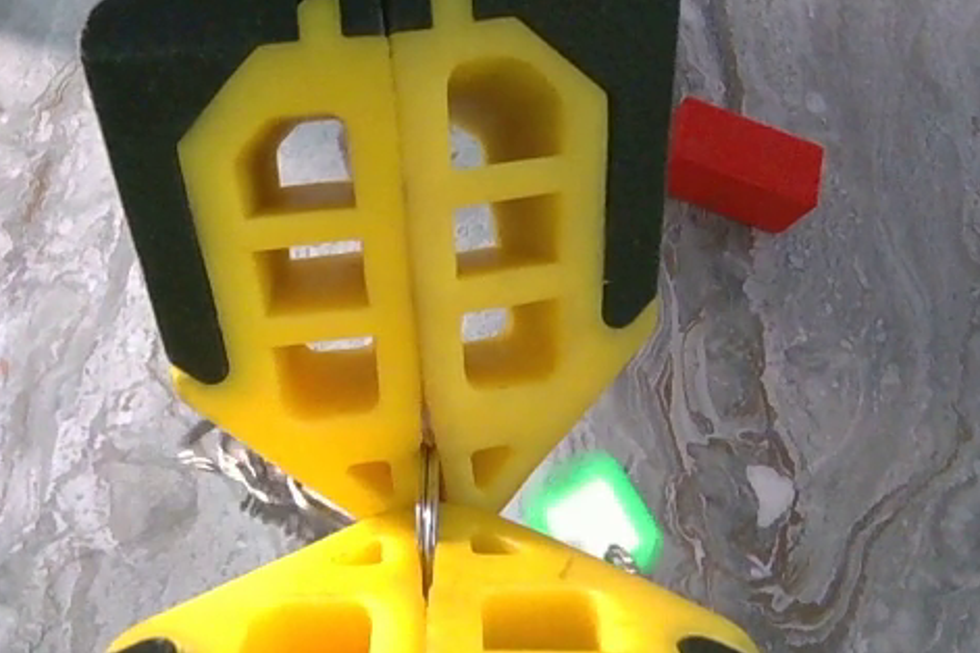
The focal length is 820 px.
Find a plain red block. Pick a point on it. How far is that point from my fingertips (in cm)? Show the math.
Where the fingertips would meet: pixel (426, 549), depth ≈ 9.3 cm
Plain red block: pixel (735, 167), depth ≈ 31.4 cm
Forward = object depth - fingertip depth = 31.4 - 9.3 = 22.1 cm
Right of the fingertips ≈ 12.2 cm
Down from the fingertips ≈ -6.4 cm
Distance = √(forward² + right² + down²) = √(22.1² + 12.2² + (-6.4)²) = 26.0 cm
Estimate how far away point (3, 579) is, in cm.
24.9
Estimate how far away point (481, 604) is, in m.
0.07
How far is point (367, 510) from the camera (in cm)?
9.3
